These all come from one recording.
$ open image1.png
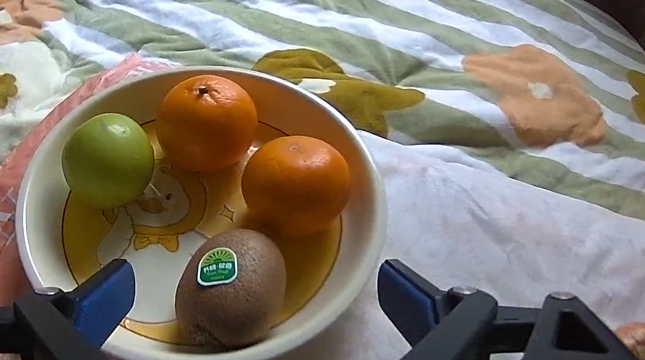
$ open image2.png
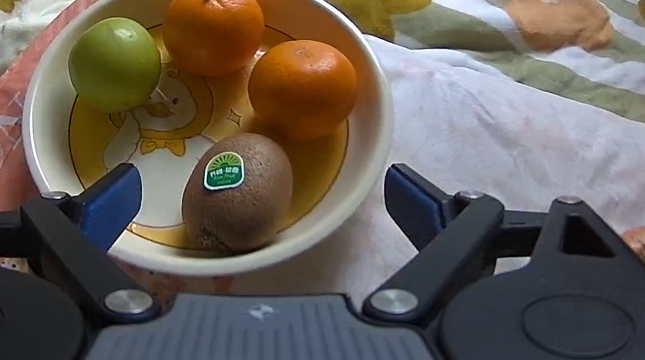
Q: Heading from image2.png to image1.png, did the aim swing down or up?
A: up
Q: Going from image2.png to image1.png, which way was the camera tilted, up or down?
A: up
